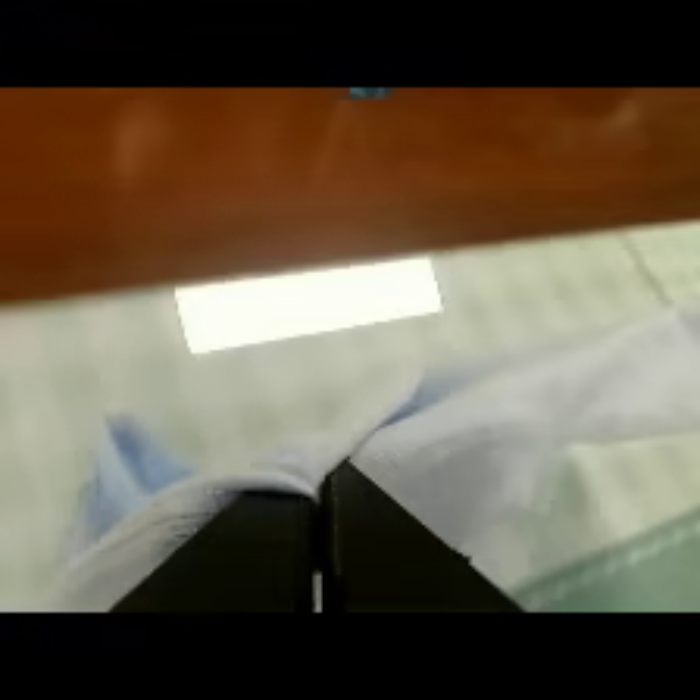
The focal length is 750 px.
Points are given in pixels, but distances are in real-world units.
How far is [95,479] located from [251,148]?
1.629 feet

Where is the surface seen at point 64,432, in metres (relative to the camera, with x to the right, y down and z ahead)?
(-0.232, 0.063, 0.666)

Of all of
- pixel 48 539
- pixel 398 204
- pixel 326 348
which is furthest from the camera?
pixel 398 204

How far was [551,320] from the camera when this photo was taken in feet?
3.087

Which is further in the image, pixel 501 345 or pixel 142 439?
pixel 501 345

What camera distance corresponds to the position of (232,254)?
0.836 metres

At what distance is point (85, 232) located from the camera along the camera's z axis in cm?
79.6

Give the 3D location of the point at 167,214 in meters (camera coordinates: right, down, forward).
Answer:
(-0.178, -0.167, 0.844)

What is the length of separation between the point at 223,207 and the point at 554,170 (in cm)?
55.4

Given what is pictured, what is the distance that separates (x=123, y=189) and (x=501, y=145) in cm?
59.4

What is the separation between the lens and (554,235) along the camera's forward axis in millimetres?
1050

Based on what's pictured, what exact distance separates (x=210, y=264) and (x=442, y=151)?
1.453 ft

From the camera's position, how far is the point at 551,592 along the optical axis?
71.6 centimetres

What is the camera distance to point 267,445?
721 mm

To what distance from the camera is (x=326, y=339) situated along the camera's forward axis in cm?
81.2

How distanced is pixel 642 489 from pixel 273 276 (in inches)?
18.54

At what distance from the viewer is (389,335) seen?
842 millimetres

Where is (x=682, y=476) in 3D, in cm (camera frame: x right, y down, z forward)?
(40.6, 13.0, 85.4)

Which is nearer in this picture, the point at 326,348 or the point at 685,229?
the point at 326,348

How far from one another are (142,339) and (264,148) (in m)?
0.354

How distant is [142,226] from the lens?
2.696 feet

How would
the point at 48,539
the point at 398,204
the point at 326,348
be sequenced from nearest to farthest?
the point at 48,539 → the point at 326,348 → the point at 398,204
